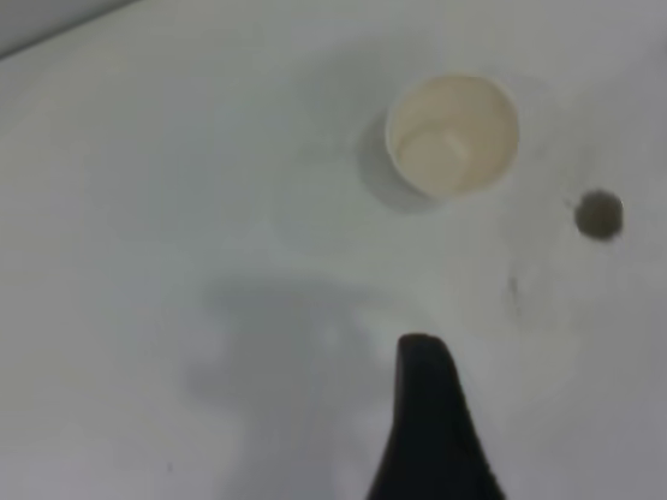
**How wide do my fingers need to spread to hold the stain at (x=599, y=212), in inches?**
1.4

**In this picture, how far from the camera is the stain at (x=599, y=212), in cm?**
58.5

